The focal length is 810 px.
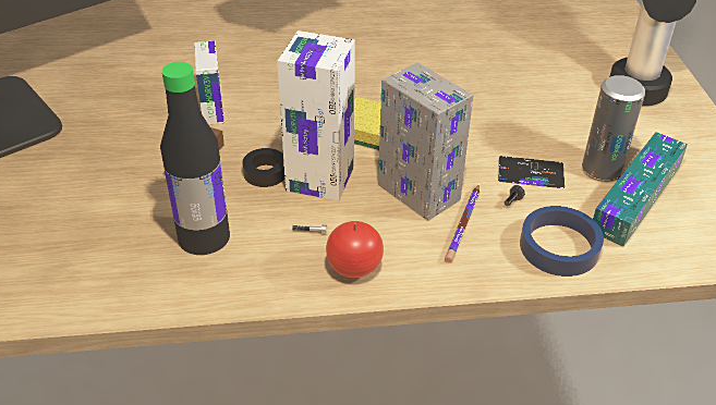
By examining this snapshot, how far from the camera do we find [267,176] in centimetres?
101.5

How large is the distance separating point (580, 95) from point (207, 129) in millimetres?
599

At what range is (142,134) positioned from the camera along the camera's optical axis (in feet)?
3.623

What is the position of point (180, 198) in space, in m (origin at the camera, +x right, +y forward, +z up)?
(-0.191, 0.882, 0.004)

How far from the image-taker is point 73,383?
171.7 cm

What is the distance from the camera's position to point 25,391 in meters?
1.703

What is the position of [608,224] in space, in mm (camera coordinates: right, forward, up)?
(297, 946, -27)

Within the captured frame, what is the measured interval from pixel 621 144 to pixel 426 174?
0.851 feet

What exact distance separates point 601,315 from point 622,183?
3.144ft

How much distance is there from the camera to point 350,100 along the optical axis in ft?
3.160

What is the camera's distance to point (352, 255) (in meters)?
0.872

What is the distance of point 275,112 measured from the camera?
1.145 m

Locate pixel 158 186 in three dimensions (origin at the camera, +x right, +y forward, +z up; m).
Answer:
(-0.249, 1.025, 0.020)

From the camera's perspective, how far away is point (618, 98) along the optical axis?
95.3 centimetres

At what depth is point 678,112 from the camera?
115.8cm

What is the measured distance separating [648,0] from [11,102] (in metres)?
0.882

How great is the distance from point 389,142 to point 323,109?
9.7cm
